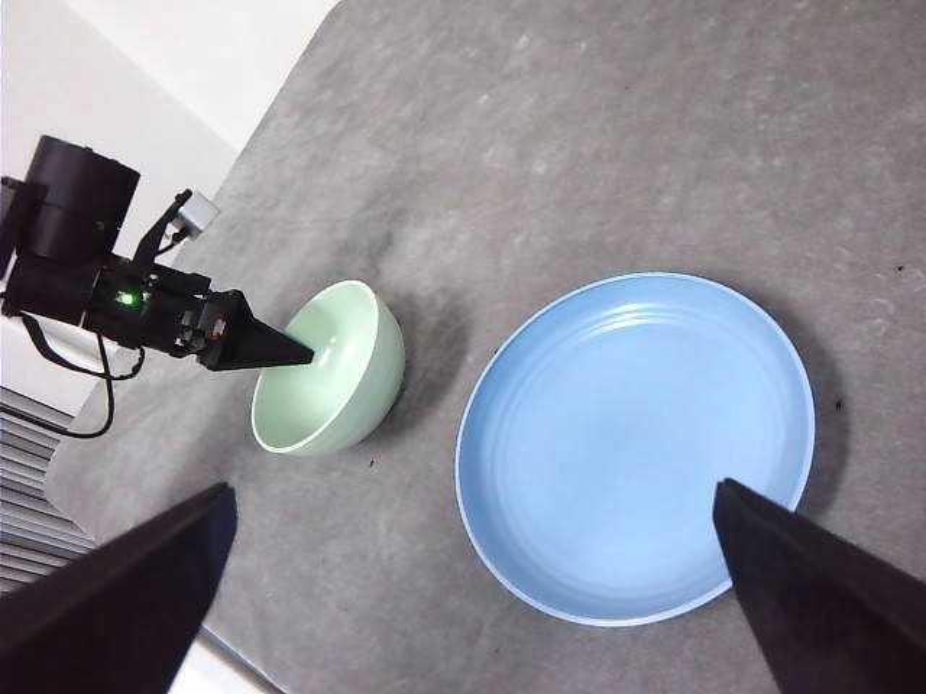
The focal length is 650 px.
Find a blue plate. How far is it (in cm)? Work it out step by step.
Location: (651, 386)
Opposite edges: (512, 590), (752, 302)
Apparent size = √((752 − 512)² + (590 − 302)²) = 375 px
True size ≈ 19.4 cm
Depth = focal length × true size ÷ apparent size = 650 × 19.4 ÷ 375 = 33.6 cm
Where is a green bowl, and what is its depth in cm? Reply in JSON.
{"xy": [313, 408], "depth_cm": 51.1}
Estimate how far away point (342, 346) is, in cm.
52.6
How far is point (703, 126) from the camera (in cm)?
45.1
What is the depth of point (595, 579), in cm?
33.5
